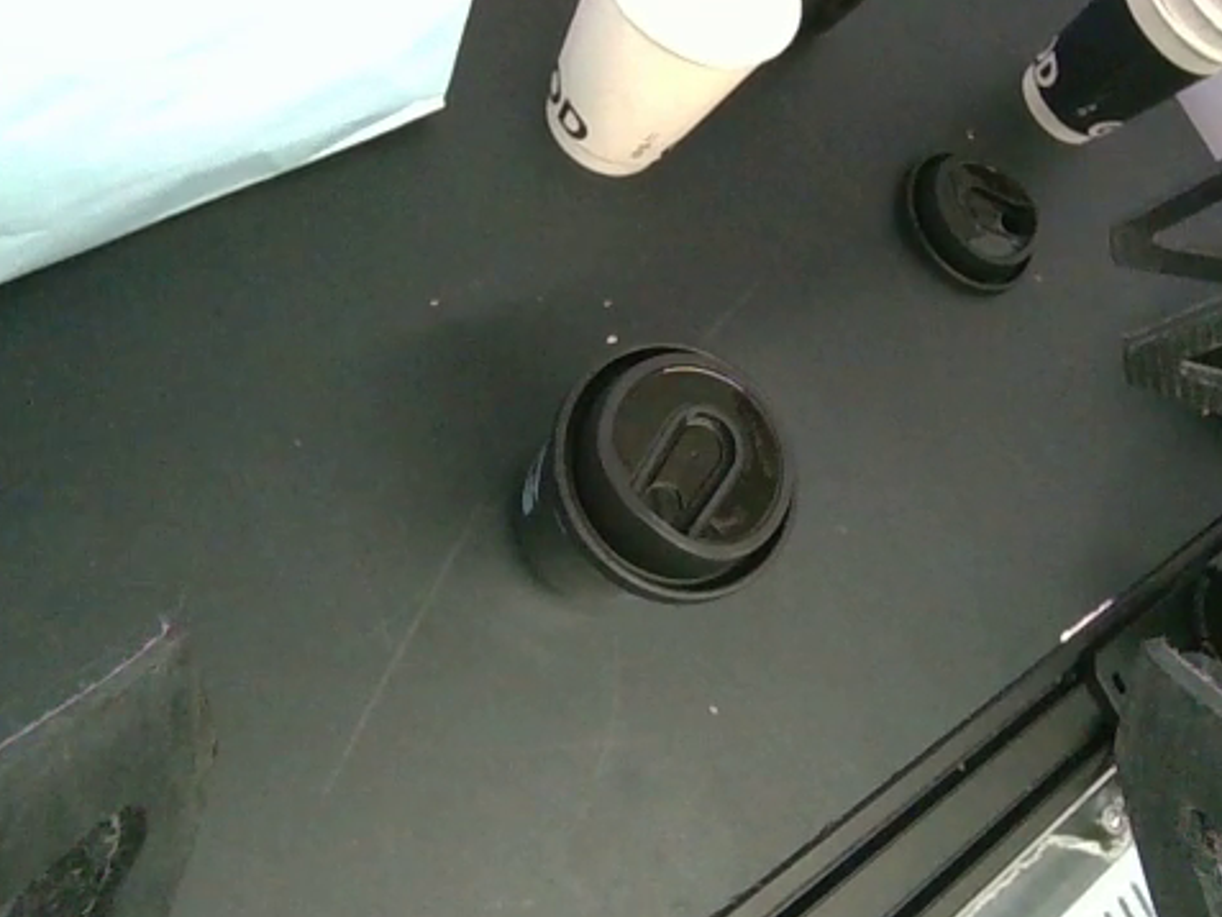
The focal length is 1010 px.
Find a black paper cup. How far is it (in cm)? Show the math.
Location: (662, 480)
Edges: (653, 600), (660, 346)
Size in the image = √((660 - 653)² + (600 - 346)²) = 254 px
True size ≈ 8.2 cm
Distance = focal length × true size / size in the image = 1010 × 8.2 / 254 = 32.6 cm
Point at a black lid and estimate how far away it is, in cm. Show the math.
Location: (974, 219)
Edges: (919, 164), (1024, 269)
Size in the image = √((1024 - 919)² + (269 - 164)²) = 148 px
True size ≈ 8.2 cm
Distance = focal length × true size / size in the image = 1010 × 8.2 / 148 = 56.0 cm
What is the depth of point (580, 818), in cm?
37.4
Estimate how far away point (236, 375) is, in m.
0.381
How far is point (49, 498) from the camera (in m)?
0.340
